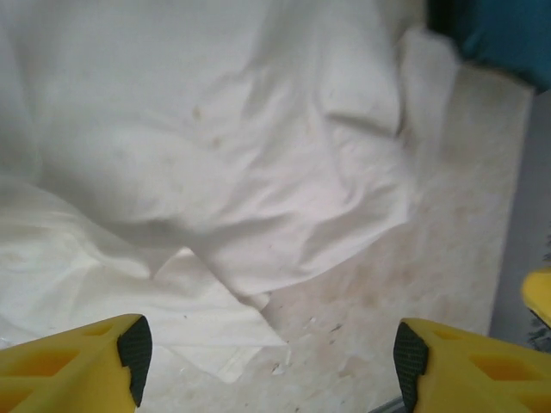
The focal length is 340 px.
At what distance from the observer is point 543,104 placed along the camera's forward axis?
1.890 feet

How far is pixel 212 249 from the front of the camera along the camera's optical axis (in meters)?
0.260

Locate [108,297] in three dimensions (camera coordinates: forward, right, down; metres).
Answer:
(0.223, -0.107, 0.058)

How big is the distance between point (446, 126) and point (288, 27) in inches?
10.02

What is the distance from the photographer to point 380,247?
37.7 cm

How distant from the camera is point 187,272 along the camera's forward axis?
226 millimetres

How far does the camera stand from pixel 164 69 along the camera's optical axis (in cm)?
22.0

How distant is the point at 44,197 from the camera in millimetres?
195

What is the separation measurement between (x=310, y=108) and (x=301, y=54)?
1.73 inches

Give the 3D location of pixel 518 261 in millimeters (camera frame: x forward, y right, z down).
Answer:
(607, 451, 94)

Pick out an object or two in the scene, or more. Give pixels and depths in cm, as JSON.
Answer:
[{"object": "teal shirt", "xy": [504, 34], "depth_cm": 35.4}]

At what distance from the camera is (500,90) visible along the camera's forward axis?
477 mm

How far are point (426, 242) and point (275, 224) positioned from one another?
9.49 inches

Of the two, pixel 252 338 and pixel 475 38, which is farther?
pixel 475 38

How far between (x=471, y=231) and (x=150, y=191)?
464 mm

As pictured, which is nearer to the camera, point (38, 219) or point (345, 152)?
point (38, 219)

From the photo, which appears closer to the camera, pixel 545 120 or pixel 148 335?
pixel 148 335

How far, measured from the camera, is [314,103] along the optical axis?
0.963ft
